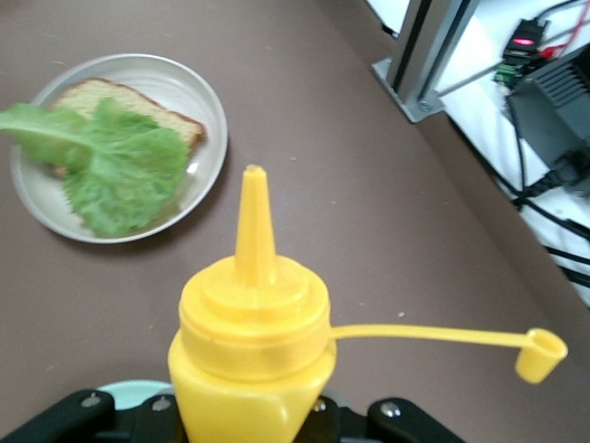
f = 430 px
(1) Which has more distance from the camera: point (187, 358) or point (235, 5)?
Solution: point (235, 5)
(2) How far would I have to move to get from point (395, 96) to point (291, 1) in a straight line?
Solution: 6.8 inches
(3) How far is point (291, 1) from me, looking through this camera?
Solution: 19.4 inches
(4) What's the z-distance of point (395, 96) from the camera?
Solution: 17.5 inches
